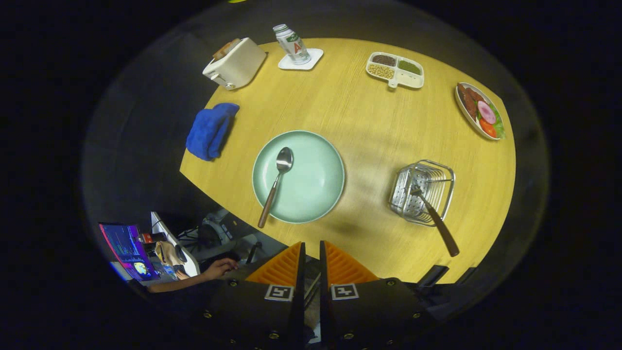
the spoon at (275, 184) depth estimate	30.9 cm
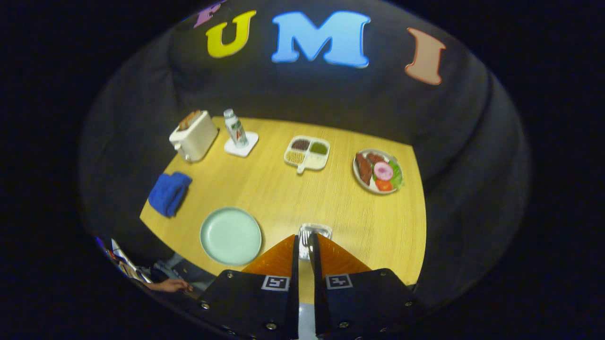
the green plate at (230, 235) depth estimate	36.5 cm
